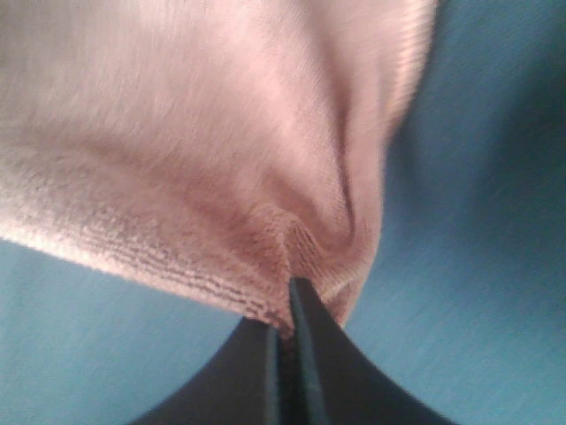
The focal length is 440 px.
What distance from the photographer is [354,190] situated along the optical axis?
0.197 metres

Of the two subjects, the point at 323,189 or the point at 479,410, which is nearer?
the point at 323,189

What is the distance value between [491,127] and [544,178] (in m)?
0.032

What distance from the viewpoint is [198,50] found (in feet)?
0.688

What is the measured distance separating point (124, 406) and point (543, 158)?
10.62 inches

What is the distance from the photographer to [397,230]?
0.213 meters

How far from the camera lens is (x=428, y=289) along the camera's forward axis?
0.712ft

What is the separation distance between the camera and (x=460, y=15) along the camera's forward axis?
0.187 meters

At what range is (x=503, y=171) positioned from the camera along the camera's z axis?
19.7 centimetres

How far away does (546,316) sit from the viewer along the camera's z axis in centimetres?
20.8

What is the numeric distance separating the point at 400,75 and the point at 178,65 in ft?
0.339

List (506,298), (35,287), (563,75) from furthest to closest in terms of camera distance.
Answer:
(35,287) > (506,298) > (563,75)

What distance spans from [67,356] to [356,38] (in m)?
0.249

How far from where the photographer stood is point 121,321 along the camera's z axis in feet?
0.856

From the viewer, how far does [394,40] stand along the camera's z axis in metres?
0.191

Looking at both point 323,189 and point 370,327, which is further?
point 370,327

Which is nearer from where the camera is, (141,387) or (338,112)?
(338,112)

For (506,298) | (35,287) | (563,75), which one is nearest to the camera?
(563,75)

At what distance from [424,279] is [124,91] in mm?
172

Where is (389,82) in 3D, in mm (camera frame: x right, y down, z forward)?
(47, -50, 196)

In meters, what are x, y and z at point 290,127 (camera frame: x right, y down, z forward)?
(0.003, -0.032, 0.201)

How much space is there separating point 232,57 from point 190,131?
4.0cm

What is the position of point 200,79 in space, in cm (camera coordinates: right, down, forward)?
(-3.9, -5.6, 21.1)
